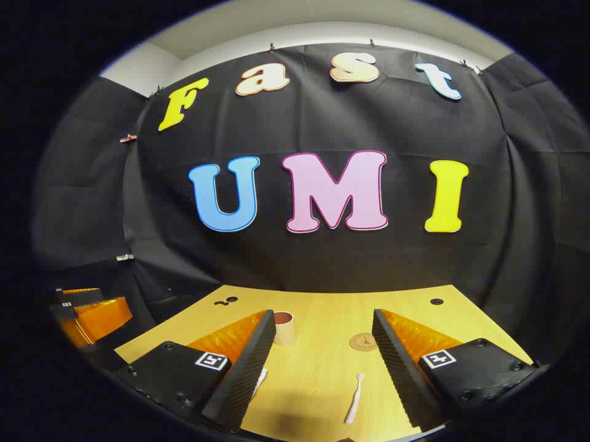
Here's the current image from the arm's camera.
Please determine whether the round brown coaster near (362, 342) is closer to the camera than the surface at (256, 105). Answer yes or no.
Yes
